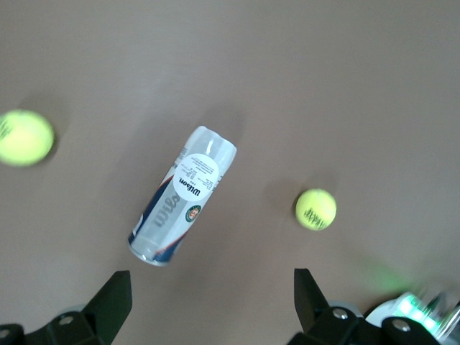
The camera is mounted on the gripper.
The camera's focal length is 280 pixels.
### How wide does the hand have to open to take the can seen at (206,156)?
about 7.2 centimeters

